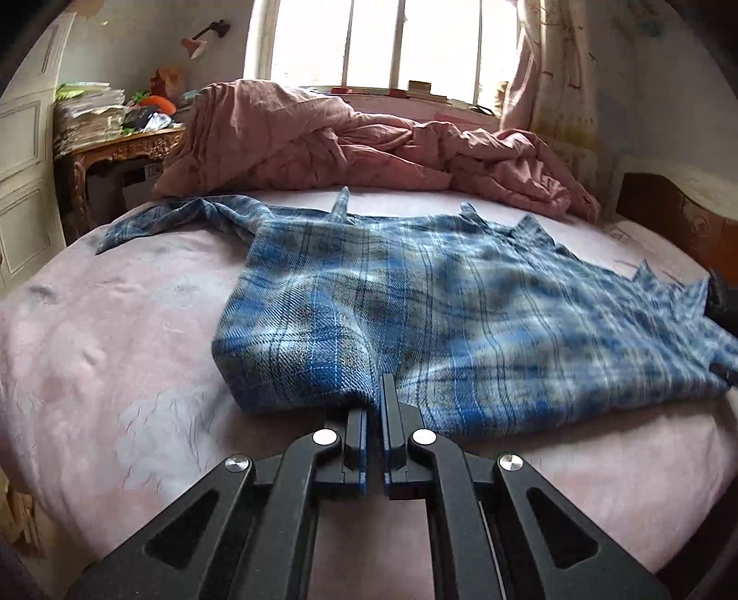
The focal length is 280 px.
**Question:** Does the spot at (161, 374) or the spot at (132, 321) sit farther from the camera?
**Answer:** Farther: the spot at (132, 321)

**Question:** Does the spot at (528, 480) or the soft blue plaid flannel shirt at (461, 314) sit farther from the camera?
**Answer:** Farther: the soft blue plaid flannel shirt at (461, 314)

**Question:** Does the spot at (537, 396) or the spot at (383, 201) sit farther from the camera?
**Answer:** Farther: the spot at (383, 201)

